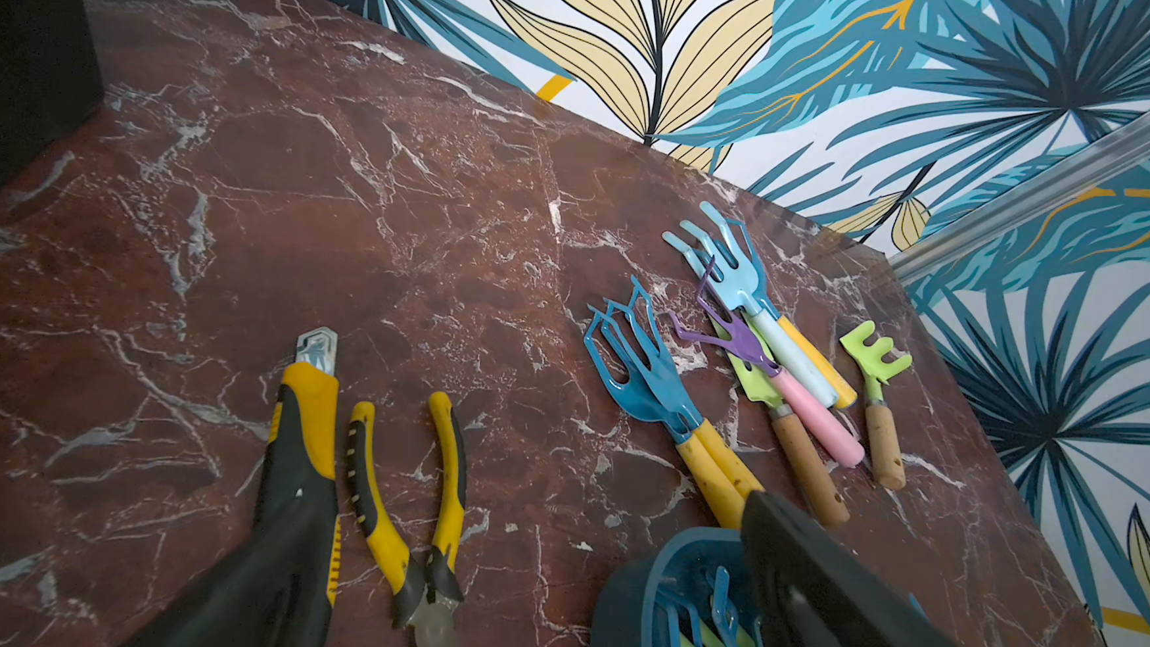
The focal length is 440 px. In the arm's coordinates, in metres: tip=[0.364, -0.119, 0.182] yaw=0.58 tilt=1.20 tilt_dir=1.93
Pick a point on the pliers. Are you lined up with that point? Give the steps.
Pliers: pixel (426, 587)
Going straight down, the gripper lands at: (362, 581)
Gap right in the picture: about 0.028 m
Gap up in the picture: about -0.001 m
Picture right, in the arm's axes = (cos(yaw), sin(yaw)) = (cos(0.58), sin(0.58)) = (0.836, 0.548)
Picture up, in the arm's axes = (-sin(yaw), cos(yaw)) = (-0.548, 0.836)
Move = gap right * picture right + gap up * picture up = 0.028 * (0.836, 0.548) + (-0.001) * (-0.548, 0.836) = (0.024, 0.015) m
Target = tip + move = (0.364, -0.119) + (0.024, 0.015) = (0.388, -0.104) m
Length of the move = sqrt(0.024^2 + 0.015^2) = 0.028 m
Lined up (within 0.02 m)? 0.028 >= 0.02, so no
